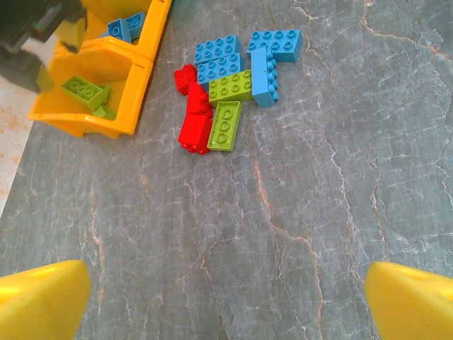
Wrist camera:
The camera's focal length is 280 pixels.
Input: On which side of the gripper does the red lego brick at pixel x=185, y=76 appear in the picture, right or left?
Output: Left
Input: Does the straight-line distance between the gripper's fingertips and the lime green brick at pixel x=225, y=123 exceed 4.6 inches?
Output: Yes
